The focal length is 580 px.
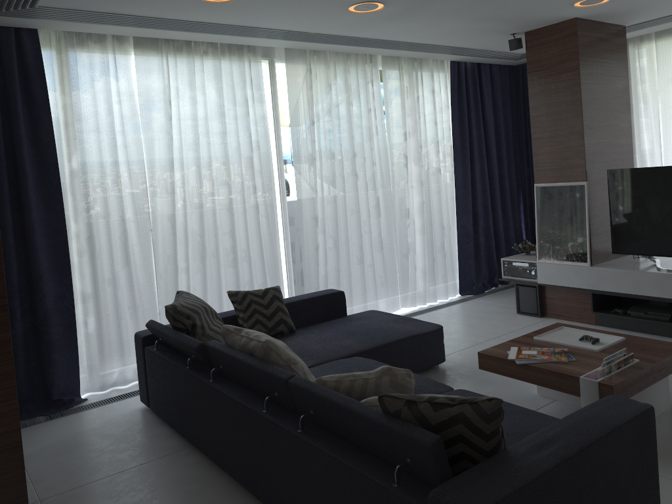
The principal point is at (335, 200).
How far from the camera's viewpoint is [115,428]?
3511 millimetres

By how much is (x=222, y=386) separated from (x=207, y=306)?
96 centimetres

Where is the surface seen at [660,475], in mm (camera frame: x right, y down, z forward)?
(1417, 1201, 2530)

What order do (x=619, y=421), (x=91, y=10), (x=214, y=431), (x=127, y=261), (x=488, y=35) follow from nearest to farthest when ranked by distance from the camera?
(x=619, y=421)
(x=214, y=431)
(x=91, y=10)
(x=127, y=261)
(x=488, y=35)

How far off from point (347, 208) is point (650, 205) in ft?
8.32

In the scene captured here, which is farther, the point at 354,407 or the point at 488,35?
the point at 488,35

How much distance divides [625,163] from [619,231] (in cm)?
75

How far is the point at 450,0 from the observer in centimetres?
398

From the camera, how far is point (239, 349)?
284 cm

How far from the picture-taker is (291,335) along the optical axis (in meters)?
4.07

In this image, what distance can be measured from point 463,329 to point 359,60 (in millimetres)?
2661

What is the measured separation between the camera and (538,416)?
2.51 m

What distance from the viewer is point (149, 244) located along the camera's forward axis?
438cm

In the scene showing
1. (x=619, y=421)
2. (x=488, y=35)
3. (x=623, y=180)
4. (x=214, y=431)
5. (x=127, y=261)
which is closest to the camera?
(x=619, y=421)

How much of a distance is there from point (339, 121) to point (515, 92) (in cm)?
266

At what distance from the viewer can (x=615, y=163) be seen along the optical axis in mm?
5064

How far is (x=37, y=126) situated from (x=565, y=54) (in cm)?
410

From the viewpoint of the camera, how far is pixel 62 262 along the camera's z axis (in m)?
3.97

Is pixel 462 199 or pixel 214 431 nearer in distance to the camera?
pixel 214 431

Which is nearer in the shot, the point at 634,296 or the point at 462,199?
the point at 634,296

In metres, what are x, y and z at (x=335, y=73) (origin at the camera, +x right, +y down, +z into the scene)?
(-0.01, -1.17, 5.36)

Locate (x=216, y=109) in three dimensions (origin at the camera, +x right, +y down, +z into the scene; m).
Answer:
(-0.97, -0.74, 4.71)

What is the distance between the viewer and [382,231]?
5.72 metres
